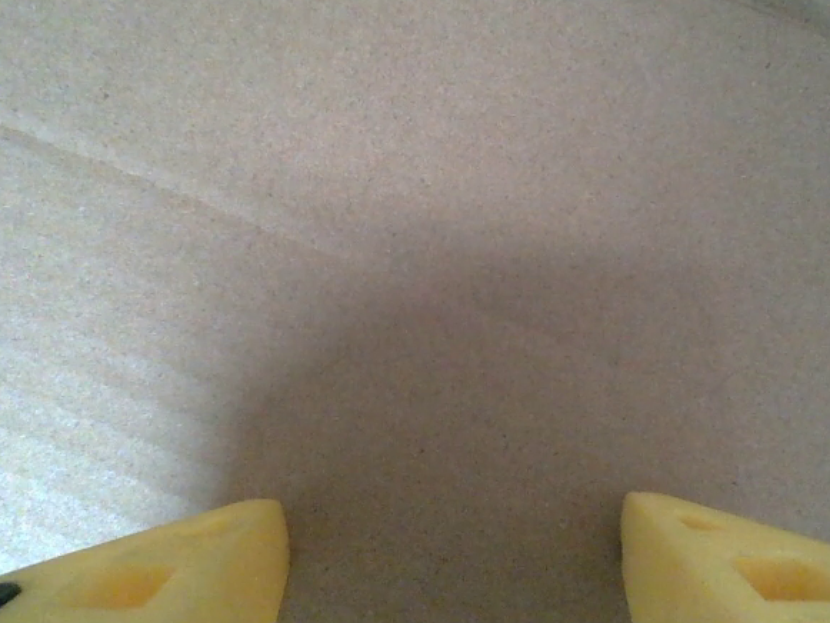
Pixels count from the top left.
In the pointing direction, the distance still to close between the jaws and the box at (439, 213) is 3 centimetres.
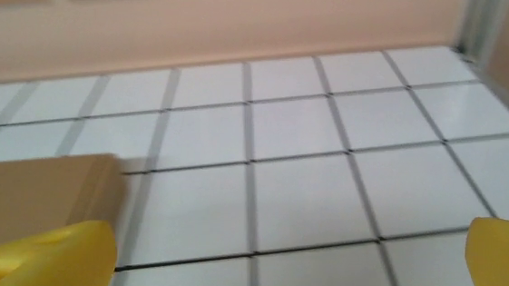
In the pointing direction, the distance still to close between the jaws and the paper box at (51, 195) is 14 centimetres.
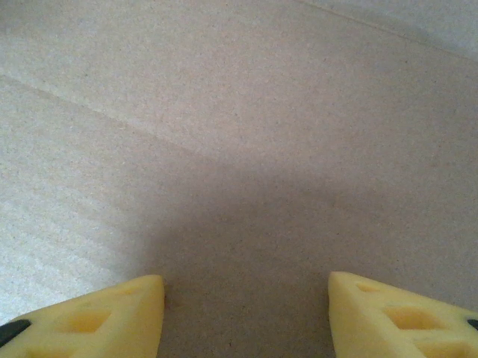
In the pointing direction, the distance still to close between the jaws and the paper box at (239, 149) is 3 centimetres.
